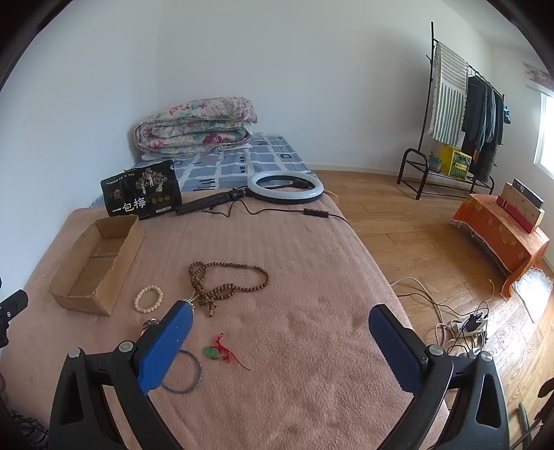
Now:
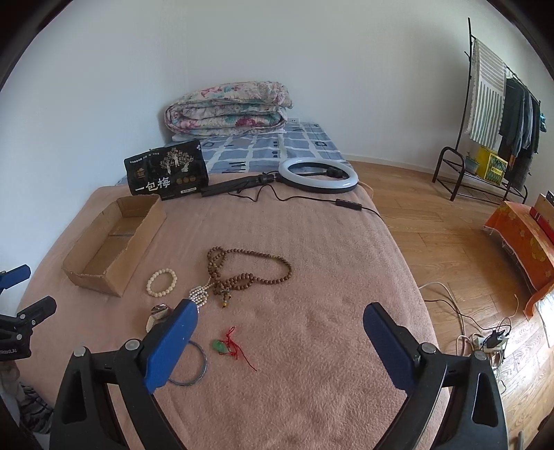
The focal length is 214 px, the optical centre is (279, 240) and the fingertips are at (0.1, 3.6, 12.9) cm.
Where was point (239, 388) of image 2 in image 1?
[236, 389]
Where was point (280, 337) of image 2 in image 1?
[266, 338]
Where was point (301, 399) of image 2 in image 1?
[294, 392]
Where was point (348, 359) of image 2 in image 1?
[331, 351]
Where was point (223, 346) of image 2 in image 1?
[215, 351]
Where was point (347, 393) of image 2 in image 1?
[335, 381]
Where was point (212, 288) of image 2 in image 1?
[197, 300]
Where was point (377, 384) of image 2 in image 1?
[361, 370]
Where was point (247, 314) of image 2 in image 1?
[233, 321]
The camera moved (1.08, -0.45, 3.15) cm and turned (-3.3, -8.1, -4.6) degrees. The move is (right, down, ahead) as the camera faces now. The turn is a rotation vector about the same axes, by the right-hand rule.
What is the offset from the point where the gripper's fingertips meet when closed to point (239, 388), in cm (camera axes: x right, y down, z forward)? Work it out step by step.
Match in image 1: (236, 389)
Lens distortion: large, but it has little effect on this depth
With the camera's turn undone = (236, 389) rotated by (3.3, 8.1, 4.6) degrees = (257, 366)
Parallax in y = 366 - 388 = -22 px
Pixels from centre = 366 - 240 = 126 px
Depth = (focal length * move down - pixels from centre * move ahead) / parallax = (214 * (-0.45) - 126 * 3.15) / (-22) = (-96.3 - 396.9) / (-22) = -493.2 / (-22) = 22.4 cm
Right of the camera ~ -5.1 cm
Down from the camera ~ 19.1 cm
Offset = (right, down, depth) - fingertips = (-5.1, 19.1, 22.4) - (0.1, 3.6, 12.9) = (-5.2, 15.5, 9.5) cm
Between the fingers? no
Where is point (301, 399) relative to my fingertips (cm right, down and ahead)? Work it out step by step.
Match in image 1: (294, 392)
Lens distortion: too large to triangulate
Depth by eye ~ 20.5 cm
Right of the camera ~ 2.8 cm
Down from the camera ~ 19.4 cm
Offset = (right, down, depth) - fingertips = (2.8, 19.4, 20.5) - (0.1, 3.6, 12.9) = (2.7, 15.8, 7.6) cm
Between the fingers? no
